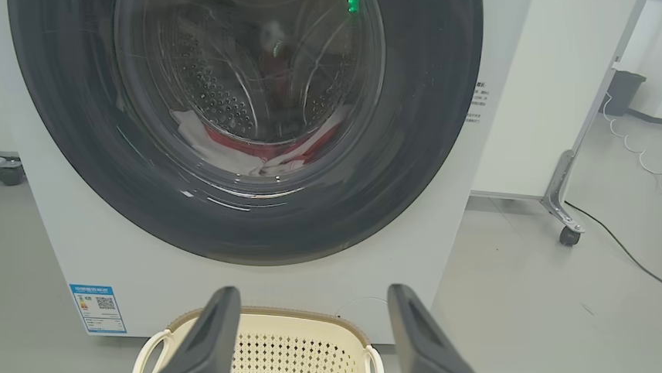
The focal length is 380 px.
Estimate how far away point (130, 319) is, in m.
0.564
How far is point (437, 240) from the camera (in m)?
0.503
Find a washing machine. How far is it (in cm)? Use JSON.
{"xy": [181, 169], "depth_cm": 43.5}
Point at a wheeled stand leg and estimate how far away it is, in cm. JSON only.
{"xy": [573, 230], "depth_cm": 98.2}
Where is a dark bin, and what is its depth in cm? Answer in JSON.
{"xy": [625, 83], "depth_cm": 224.7}
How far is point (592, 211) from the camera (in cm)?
119.4
